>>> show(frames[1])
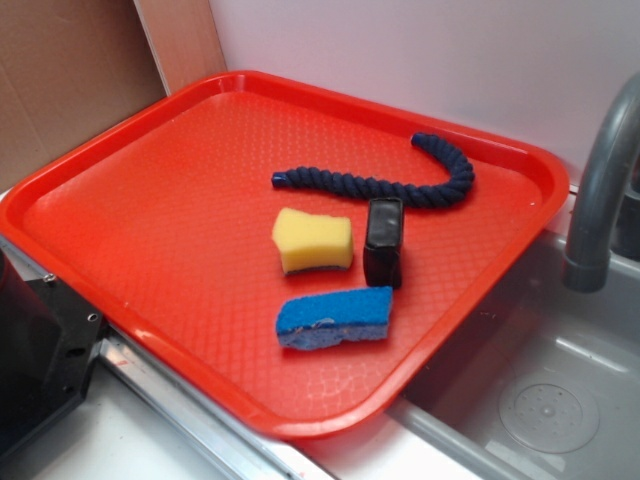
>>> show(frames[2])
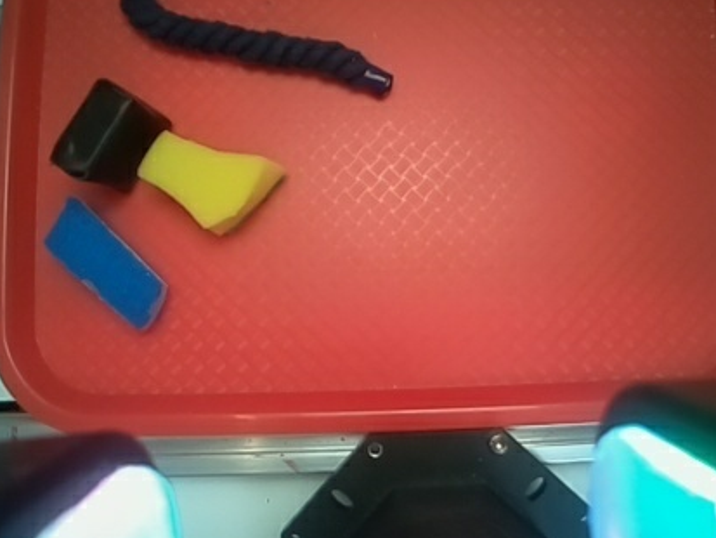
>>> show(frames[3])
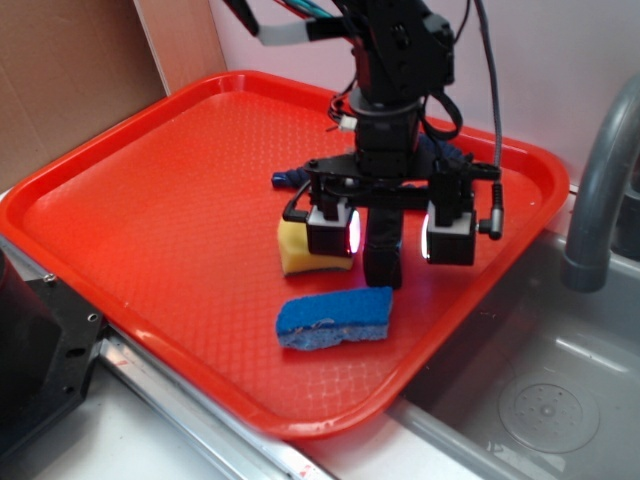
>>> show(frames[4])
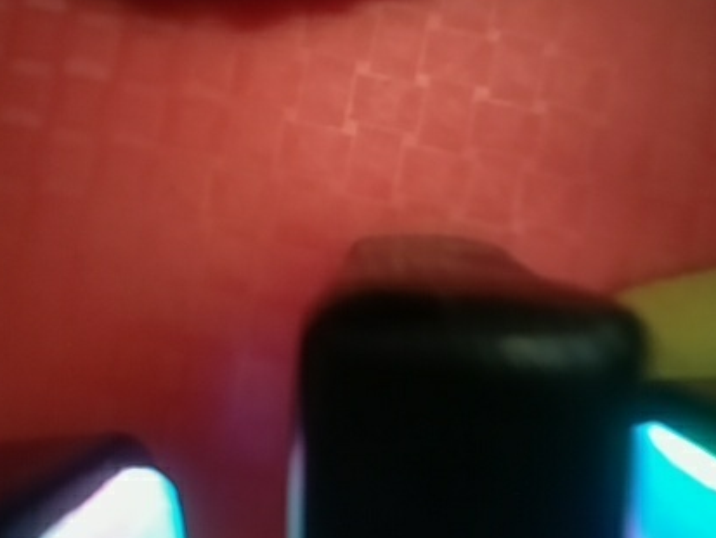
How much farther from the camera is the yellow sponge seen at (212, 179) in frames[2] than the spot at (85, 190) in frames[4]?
0.199 metres

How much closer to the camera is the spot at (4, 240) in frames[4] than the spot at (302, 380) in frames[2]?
0.215 metres

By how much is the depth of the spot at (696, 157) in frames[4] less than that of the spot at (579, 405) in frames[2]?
0.199 metres

